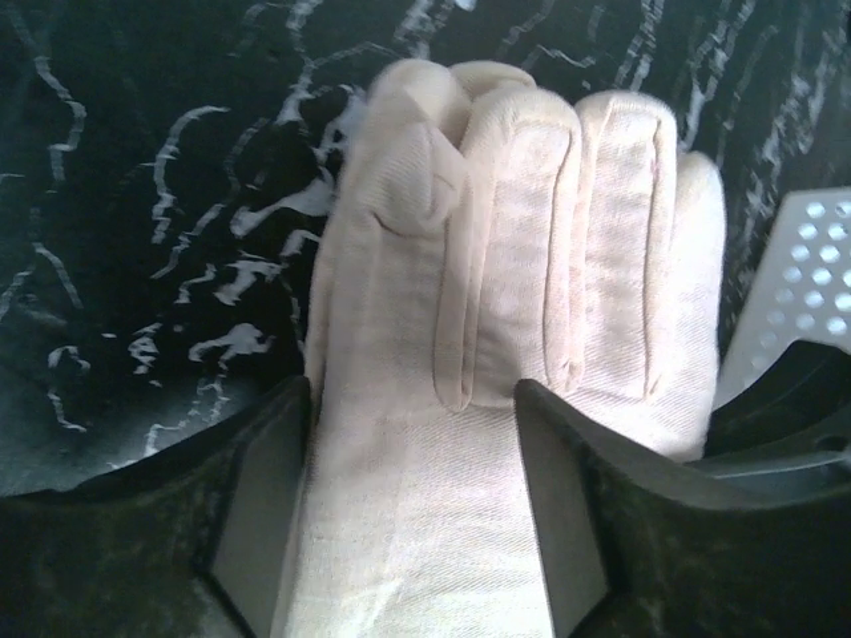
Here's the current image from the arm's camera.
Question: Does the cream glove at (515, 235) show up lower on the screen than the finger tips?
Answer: No.

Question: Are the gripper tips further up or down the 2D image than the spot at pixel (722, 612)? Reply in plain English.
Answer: In the 2D image, the gripper tips appear further up.

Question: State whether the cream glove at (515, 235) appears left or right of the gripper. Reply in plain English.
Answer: Relative to my fingers, the cream glove is on my right.

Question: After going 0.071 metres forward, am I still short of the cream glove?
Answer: No.

